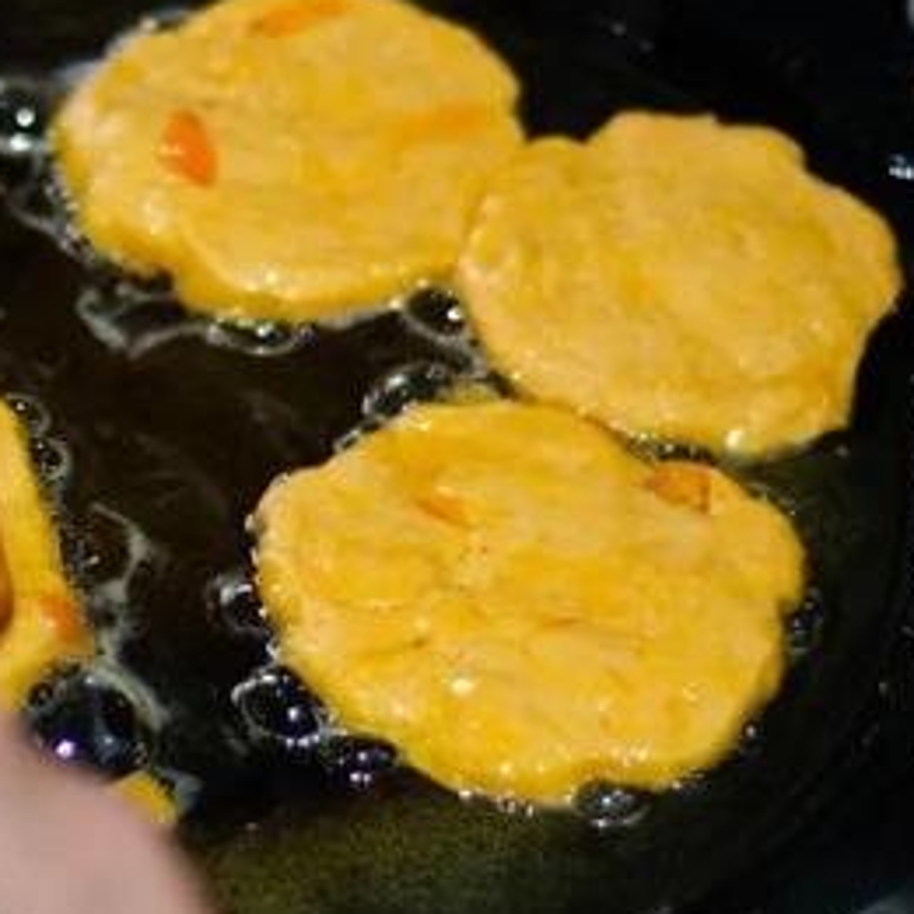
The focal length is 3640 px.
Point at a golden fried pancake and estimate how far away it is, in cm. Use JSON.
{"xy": [530, 597], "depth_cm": 63.2}
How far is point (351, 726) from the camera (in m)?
0.624
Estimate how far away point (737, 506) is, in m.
0.644
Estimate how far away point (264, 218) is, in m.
0.684
